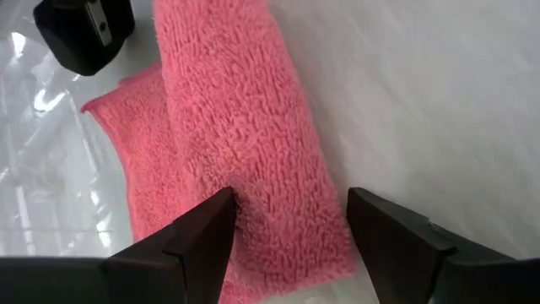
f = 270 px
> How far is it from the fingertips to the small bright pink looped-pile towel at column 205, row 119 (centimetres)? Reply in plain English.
The straight-line distance between the gripper tips and the small bright pink looped-pile towel is 4.9 cm.
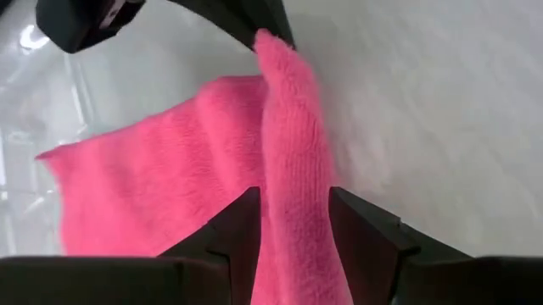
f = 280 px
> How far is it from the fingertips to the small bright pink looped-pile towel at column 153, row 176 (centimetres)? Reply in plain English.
The straight-line distance between the gripper tips and the small bright pink looped-pile towel is 11.7 cm.
